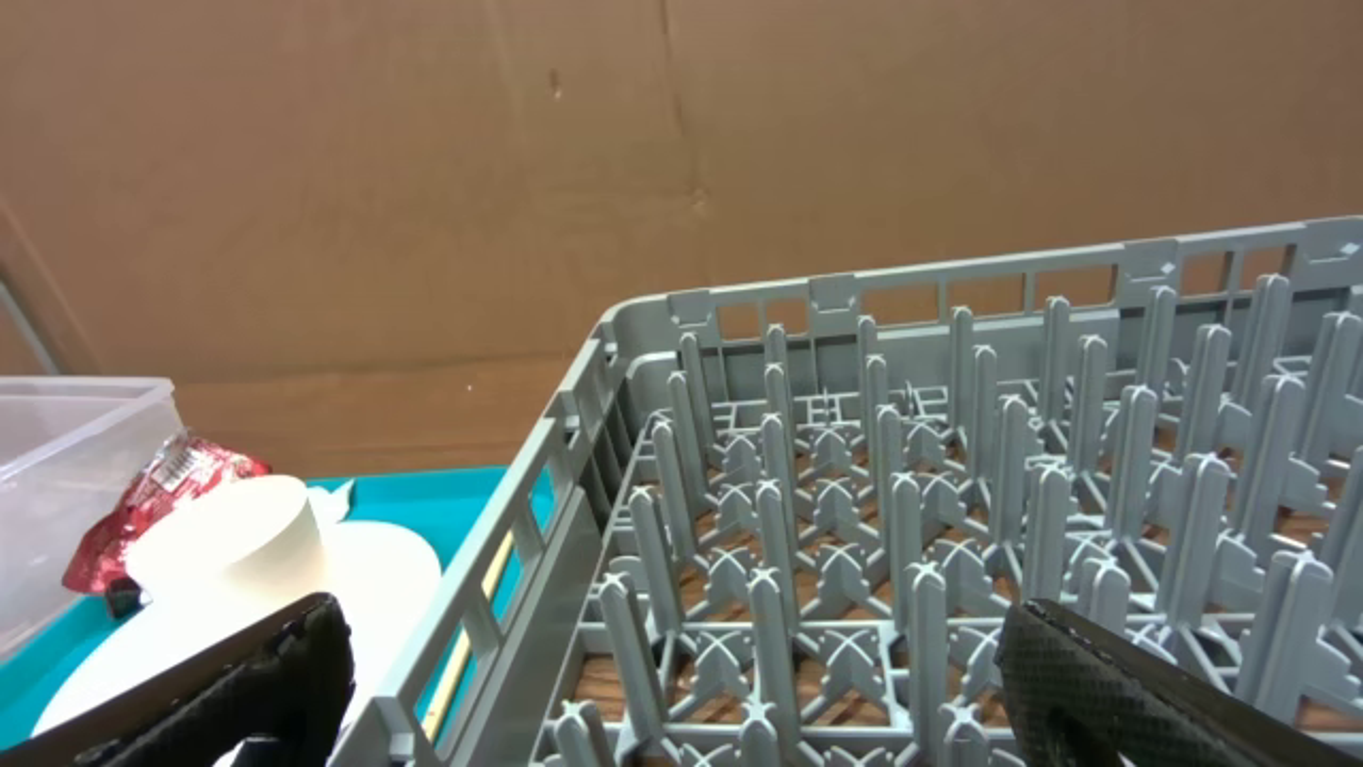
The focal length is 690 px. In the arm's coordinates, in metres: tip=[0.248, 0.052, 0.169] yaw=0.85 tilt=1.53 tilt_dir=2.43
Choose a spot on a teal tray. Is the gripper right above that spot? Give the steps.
Teal tray: at (429, 501)
Going straight down, the gripper lands: below the image
Offset right in the image ≈ -0.206 m
Offset up in the image ≈ 0.313 m
Image right, in the arm's axes = (cos(yaw), sin(yaw)) = (cos(0.85), sin(0.85)) = (0.660, 0.751)
Image up, in the arm's axes = (-sin(yaw), cos(yaw)) = (-0.751, 0.660)
Move = offset right × image right + offset up × image up = -0.206 × (0.660, 0.751) + 0.313 × (-0.751, 0.660) = (-0.371, 0.052) m
Goal = tip + move = (0.248, 0.052) + (-0.371, 0.052) = (-0.123, 0.104) m
Distance to move = √((-0.371)² + 0.052²) = 0.375 m
Lined up (within 0.02 m)? 0.375 ≥ 0.02, so no
